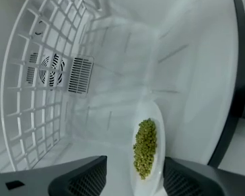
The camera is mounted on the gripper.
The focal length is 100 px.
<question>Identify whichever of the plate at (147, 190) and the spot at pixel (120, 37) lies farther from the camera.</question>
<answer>That would be the spot at pixel (120, 37).</answer>
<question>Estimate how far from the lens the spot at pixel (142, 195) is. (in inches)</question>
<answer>Roughly 3.9in from the viewpoint.</answer>
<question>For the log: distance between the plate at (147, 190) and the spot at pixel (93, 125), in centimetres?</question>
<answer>Roughly 20.3cm.</answer>
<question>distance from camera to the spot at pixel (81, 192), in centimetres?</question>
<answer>It's about 4.8cm away.</answer>
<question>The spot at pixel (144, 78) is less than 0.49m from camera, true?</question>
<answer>yes</answer>
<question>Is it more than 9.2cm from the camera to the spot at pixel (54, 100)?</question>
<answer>yes</answer>
